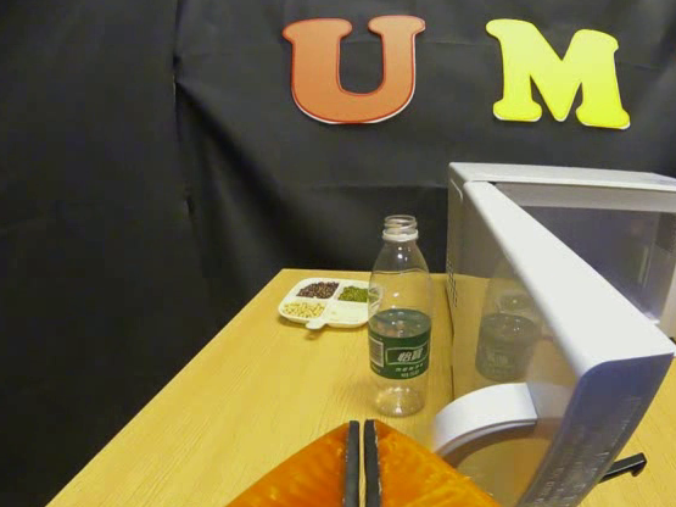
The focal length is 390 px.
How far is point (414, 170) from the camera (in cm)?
80.7
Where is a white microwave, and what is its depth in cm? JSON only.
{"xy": [655, 228], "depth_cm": 44.0}
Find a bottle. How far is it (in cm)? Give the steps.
Location: (402, 277)
Edge pixels: (369, 315), (431, 317)
Apparent span = √((431 - 369)² + (317 - 315)²) = 62 px
Real span ≈ 5.6 cm
Depth = focal length × real span / apparent span = 390 × 5.6 / 62 = 35.2 cm
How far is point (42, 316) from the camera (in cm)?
51.9
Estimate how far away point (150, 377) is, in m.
0.74
